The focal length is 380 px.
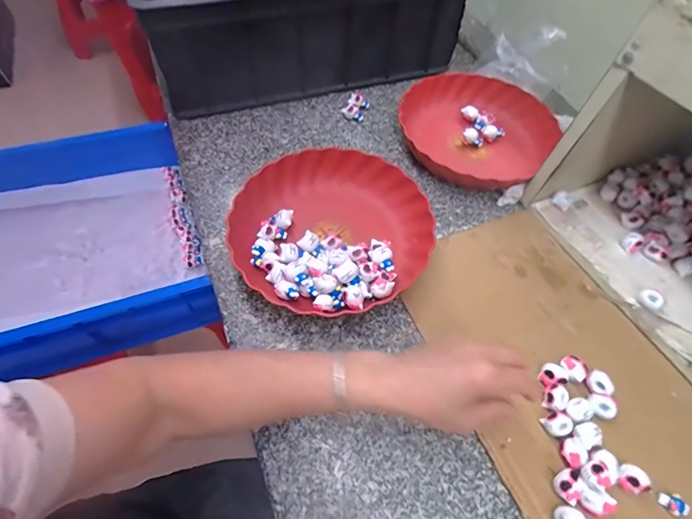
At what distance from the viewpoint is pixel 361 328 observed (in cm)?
44.3

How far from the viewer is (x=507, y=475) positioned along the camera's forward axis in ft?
1.19

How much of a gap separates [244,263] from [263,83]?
34.5cm

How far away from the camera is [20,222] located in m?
0.77

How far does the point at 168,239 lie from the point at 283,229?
36.5 cm

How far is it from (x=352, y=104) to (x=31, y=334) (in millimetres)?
587

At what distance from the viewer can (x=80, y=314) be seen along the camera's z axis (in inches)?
21.59

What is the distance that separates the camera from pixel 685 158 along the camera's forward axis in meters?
0.57

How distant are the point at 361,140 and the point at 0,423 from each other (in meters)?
0.54

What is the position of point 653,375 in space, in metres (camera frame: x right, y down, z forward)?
(0.340, 0.128, 0.421)

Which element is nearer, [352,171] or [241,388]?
[241,388]

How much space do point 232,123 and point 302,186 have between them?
0.633 feet

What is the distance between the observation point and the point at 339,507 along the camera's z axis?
0.35 meters

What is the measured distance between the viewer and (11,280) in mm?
732

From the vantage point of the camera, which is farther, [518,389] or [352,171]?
[352,171]

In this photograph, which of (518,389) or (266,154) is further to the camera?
(266,154)

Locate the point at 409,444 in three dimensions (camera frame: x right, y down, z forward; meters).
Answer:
(0.063, 0.183, 0.378)

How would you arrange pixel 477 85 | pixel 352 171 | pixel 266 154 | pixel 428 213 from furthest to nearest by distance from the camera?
pixel 477 85 → pixel 266 154 → pixel 352 171 → pixel 428 213

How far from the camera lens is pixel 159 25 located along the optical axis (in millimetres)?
513

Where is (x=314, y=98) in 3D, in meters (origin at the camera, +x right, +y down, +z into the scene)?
(-0.054, -0.276, 0.656)

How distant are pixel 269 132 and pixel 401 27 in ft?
0.91

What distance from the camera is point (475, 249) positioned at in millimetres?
503

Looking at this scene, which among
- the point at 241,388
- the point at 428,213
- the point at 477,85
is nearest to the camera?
the point at 241,388
